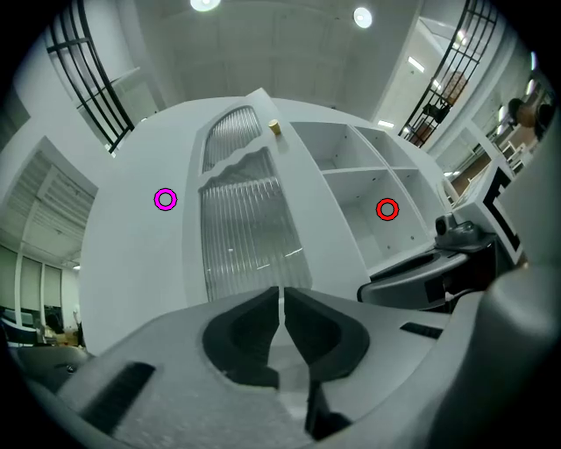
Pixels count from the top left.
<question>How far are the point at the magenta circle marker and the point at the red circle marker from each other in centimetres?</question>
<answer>My estimate is 106.0 cm.</answer>
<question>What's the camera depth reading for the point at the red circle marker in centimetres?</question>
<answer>Approximately 44.9 cm.</answer>
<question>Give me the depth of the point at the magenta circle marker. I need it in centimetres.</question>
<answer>Somewhere near 57.0 cm.</answer>
